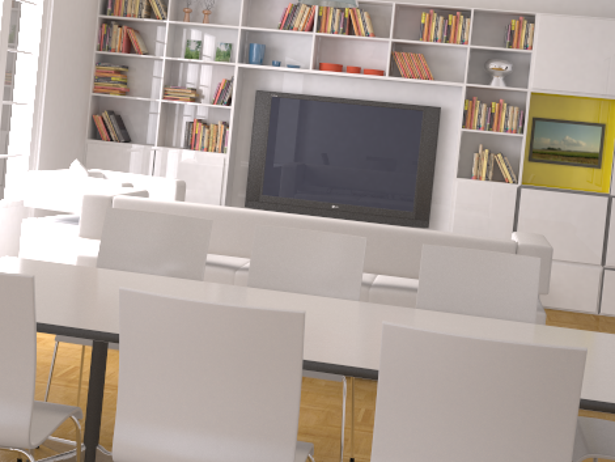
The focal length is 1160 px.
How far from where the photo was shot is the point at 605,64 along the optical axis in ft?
32.2

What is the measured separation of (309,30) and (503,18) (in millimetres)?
1694

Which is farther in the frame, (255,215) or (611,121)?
(611,121)

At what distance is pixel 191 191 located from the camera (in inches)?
409

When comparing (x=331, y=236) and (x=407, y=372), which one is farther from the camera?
(x=331, y=236)

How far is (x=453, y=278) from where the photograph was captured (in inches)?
189

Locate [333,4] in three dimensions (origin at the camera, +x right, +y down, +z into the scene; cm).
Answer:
(19, -170, 865)

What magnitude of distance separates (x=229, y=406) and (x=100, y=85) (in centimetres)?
797

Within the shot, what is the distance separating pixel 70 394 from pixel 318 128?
17.6ft

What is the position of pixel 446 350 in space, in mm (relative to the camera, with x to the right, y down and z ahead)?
(325, 277, 2781)

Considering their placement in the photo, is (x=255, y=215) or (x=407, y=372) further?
(x=255, y=215)

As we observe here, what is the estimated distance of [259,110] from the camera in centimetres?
1046

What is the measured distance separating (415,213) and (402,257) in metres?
4.03

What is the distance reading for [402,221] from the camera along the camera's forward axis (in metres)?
10.4

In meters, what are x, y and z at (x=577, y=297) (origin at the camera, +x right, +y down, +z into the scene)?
(2.26, 0.55, 9.99)

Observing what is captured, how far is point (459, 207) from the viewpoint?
1006 centimetres

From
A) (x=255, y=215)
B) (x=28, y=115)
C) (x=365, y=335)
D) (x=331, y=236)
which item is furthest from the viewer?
(x=28, y=115)

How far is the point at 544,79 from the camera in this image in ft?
32.4

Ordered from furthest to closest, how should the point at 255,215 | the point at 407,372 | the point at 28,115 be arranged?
the point at 28,115 > the point at 255,215 > the point at 407,372

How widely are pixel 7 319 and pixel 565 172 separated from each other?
7.87 metres

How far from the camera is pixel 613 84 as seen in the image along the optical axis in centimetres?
981

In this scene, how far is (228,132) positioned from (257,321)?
760 centimetres

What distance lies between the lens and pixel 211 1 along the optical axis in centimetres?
1051
